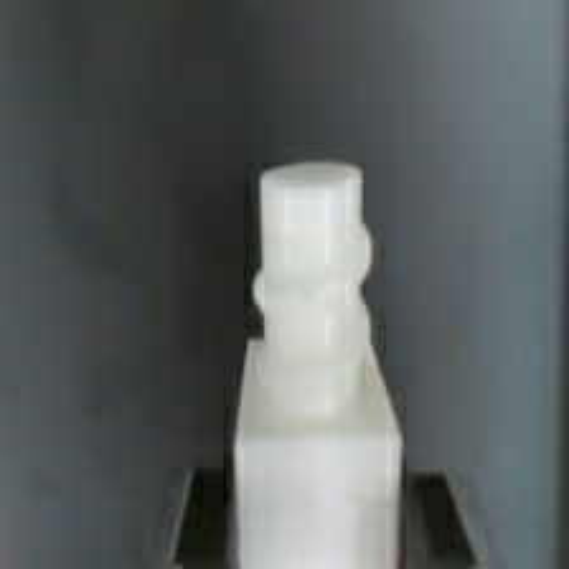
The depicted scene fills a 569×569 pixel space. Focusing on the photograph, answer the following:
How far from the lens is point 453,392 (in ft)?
0.419

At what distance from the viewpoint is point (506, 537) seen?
137 millimetres

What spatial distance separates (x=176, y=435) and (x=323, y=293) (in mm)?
79

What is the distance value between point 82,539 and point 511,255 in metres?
0.150

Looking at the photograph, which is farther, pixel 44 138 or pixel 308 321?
pixel 44 138

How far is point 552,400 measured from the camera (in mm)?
128

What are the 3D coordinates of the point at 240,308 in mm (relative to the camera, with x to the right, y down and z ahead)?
(-15, 5, 126)

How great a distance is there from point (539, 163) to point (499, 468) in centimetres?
5.5

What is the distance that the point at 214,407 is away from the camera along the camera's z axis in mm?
131

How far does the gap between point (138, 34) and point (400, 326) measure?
0.300ft

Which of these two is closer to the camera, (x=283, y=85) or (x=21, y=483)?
(x=283, y=85)

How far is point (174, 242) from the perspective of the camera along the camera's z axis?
122 millimetres

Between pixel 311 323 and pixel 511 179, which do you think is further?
pixel 511 179

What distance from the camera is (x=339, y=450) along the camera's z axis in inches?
2.82

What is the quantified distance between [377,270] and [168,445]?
75 millimetres

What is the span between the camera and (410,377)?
0.422 ft

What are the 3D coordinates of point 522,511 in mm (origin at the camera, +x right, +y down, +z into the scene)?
(78, 43, 134)

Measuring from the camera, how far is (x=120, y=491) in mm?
136

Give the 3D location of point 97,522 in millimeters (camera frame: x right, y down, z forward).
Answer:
(-65, 47, 138)

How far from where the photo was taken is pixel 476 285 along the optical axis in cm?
12.4

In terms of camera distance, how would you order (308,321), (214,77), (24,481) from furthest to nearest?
1. (24,481)
2. (214,77)
3. (308,321)

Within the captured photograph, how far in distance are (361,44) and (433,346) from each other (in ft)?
0.186

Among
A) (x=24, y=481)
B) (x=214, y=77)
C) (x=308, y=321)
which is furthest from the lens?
(x=24, y=481)
